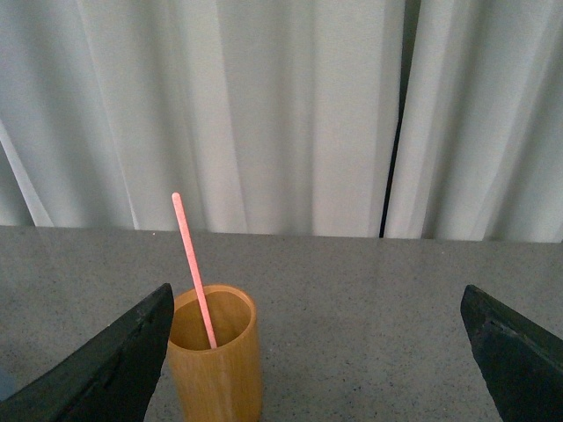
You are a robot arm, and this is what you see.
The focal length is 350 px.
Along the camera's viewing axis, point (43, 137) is 58.3 centimetres out.
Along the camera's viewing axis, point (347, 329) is 44.0 centimetres out.
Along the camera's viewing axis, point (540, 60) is 45.5 centimetres out.
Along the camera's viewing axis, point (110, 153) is 61.9 centimetres out.
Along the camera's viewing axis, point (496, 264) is 54.9 centimetres out.
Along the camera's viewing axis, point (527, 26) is 44.0 centimetres out.
